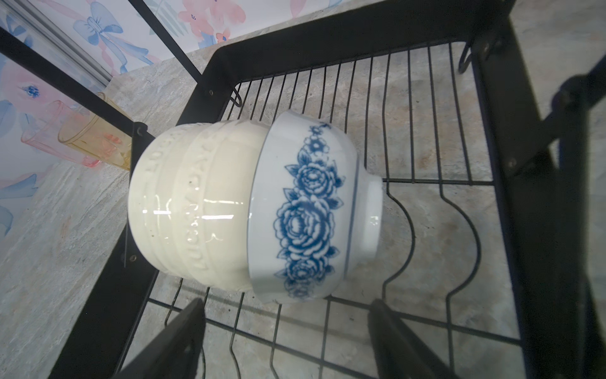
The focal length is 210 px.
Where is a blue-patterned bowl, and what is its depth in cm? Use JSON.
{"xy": [311, 213], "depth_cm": 9.1}
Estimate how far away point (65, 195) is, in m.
0.406
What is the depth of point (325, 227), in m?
0.092
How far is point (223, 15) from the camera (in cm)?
42.8
